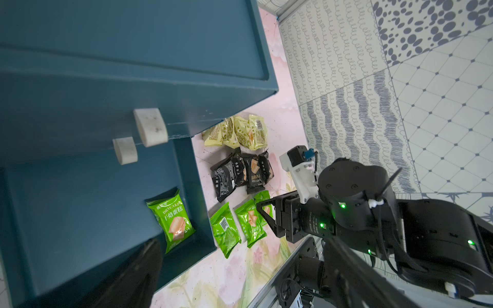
find the forward offset of the black packet at (267, 174) from the fingertips along the tool axis
Use a full sentence.
To be level with the black packet at (267, 174), the gripper must still advance 285 millimeters.
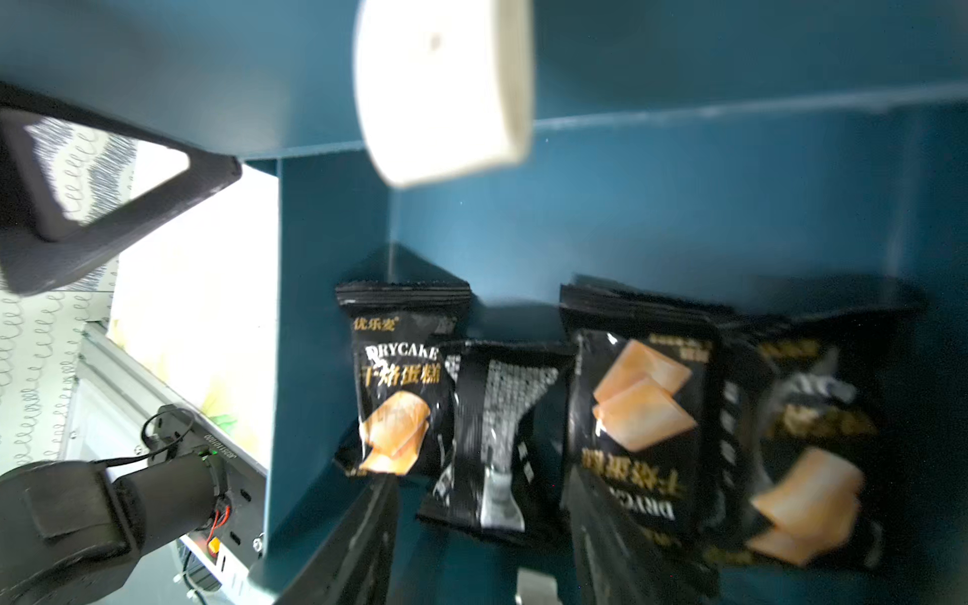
find the forward offset of the black cookie packet at (405, 318) from the fingertips along the tool axis
Use a full sentence.
To be level with the black cookie packet at (405, 318), the gripper must still advance 54 millimeters.
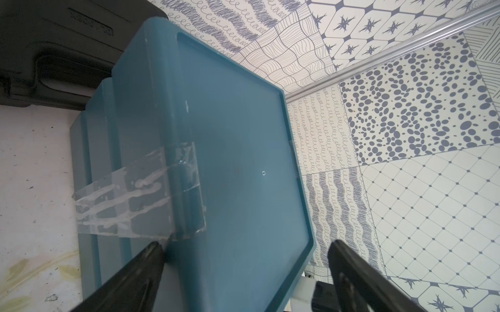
find the forward offset of the black case at (65, 41) from the fingertips along the tool axis
Use a full sentence.
To be level with the black case at (65, 41), the gripper must still advance 162 millimeters.
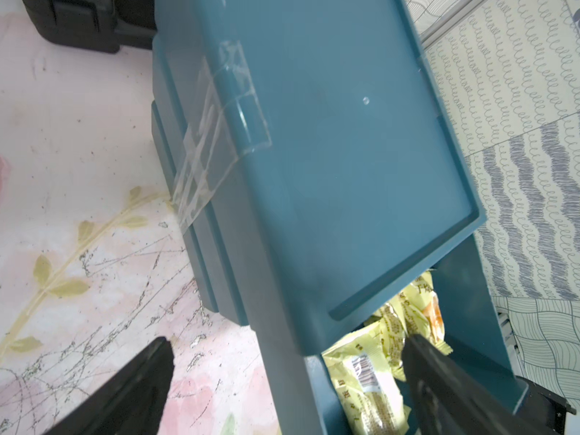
find the forward offset of the gold packet at (367, 390) from the fingertips along the tool axis
Use a full sentence.
To be level with the gold packet at (367, 390), the gripper must still advance 36 millimeters.
